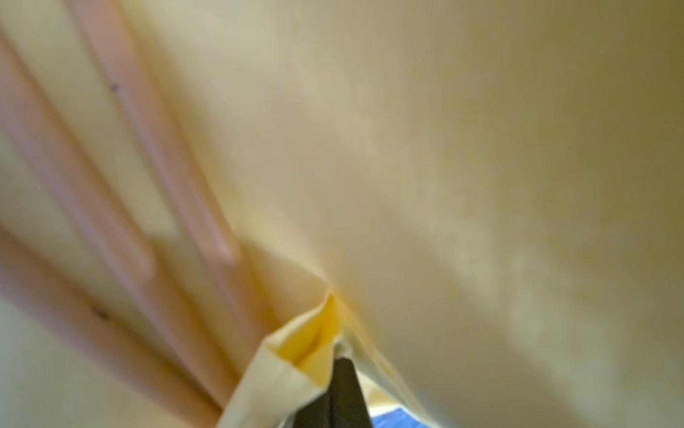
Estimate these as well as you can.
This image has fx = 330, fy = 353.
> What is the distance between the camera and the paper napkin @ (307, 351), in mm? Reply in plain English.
Relative to the camera, the paper napkin @ (307, 351) sits at a depth of 97 mm.
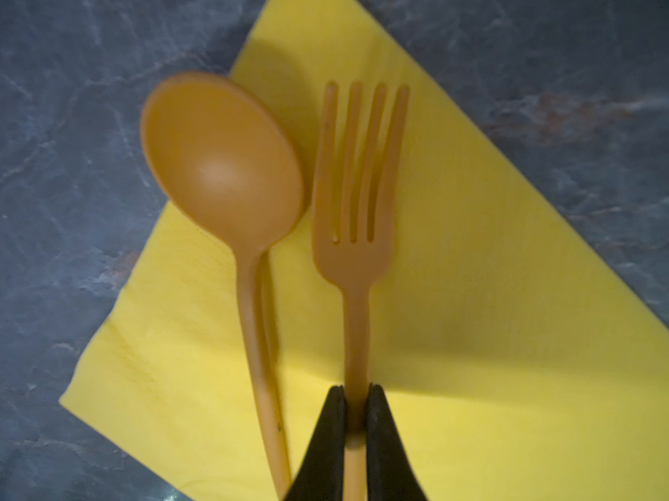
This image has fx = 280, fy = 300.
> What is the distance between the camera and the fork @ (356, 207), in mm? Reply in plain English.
Relative to the camera, the fork @ (356, 207) sits at a depth of 76 mm.
